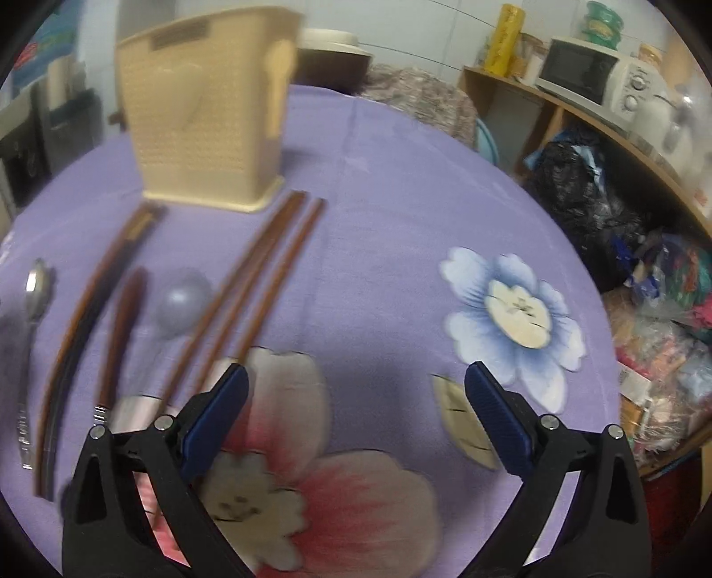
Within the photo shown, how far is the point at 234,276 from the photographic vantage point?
6.03 inches

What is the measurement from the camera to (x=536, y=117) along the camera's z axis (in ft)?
2.299

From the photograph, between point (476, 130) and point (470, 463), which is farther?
point (476, 130)

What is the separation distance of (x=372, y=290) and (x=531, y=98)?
1003 mm

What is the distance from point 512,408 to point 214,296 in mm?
153

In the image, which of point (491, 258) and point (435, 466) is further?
point (491, 258)

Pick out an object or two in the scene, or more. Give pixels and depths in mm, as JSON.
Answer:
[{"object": "brown chopsticks", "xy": [280, 277], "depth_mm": 158}, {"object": "grey spoon", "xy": [183, 303], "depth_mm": 134}]

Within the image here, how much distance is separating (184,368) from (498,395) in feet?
0.453

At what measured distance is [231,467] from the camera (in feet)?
0.293

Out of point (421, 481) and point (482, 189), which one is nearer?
point (421, 481)

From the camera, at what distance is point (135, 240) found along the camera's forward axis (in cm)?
15.2

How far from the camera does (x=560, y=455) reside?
47 mm

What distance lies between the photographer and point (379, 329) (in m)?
0.150

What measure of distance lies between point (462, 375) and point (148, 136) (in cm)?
26.8

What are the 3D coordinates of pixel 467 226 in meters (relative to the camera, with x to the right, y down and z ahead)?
(0.102, -0.057, 0.234)

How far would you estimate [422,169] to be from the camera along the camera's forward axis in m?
0.293

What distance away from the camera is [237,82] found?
0.112m

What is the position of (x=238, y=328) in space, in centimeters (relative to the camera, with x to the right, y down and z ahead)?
(-6.1, 2.1, 13.3)
